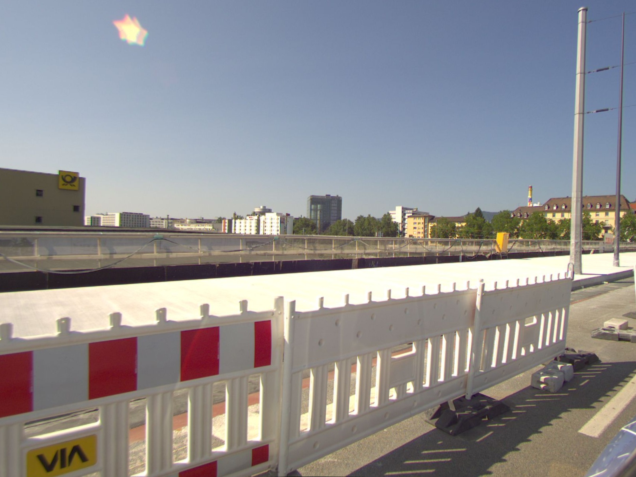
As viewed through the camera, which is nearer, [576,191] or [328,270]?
[328,270]

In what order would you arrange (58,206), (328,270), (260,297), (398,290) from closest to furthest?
(260,297)
(398,290)
(328,270)
(58,206)

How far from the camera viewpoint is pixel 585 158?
14.7 meters

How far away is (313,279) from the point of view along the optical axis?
10512 millimetres

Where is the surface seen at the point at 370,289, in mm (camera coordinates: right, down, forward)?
(1217, 1139, 9136)

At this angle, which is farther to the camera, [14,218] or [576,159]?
[14,218]

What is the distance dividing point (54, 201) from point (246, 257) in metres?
82.7

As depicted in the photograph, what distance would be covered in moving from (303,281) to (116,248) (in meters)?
4.51

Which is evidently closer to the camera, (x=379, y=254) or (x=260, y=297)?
(x=260, y=297)

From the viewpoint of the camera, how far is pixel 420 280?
428 inches

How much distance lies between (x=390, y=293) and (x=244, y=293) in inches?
124

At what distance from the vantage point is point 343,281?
10.3 m

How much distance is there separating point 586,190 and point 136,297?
15492 mm

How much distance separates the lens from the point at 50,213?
252 feet

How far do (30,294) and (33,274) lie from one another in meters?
1.18

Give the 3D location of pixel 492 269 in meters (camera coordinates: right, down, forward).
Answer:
(6.65, 1.13, 15.07)

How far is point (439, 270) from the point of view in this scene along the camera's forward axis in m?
14.0

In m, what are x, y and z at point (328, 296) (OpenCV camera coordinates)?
(0.21, 1.13, 8.04)

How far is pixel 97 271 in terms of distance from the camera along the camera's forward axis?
8.99 m

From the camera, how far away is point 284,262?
41.0 feet

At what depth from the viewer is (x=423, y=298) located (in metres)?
8.08

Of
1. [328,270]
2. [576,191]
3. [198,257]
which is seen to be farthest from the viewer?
[576,191]

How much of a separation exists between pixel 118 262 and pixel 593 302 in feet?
36.6
